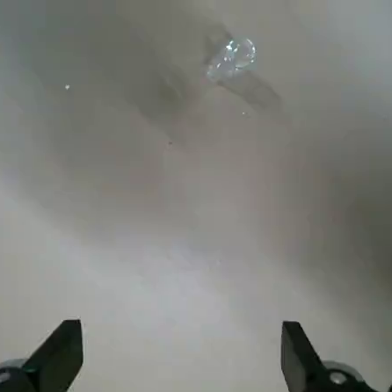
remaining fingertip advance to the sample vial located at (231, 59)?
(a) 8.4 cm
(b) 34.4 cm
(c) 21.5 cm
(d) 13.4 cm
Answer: (c)
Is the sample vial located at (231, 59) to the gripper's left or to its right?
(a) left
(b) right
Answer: (b)
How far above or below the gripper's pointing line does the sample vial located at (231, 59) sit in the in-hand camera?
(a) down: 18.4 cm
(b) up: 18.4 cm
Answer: (b)
